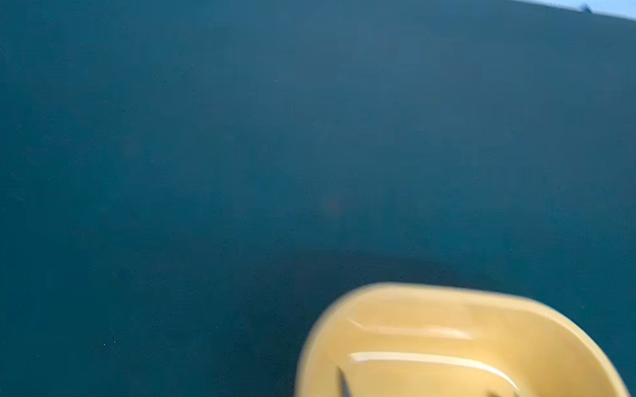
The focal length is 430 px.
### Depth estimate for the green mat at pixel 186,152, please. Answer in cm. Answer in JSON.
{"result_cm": 33.2}

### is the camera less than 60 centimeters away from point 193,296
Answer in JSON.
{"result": true}

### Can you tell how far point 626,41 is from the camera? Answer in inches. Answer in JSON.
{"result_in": 19.3}

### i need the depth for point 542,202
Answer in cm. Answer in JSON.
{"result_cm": 35.3}

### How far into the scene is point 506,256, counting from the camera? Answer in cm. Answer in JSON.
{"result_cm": 32.2}

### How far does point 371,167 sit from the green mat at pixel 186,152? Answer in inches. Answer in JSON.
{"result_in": 5.6}

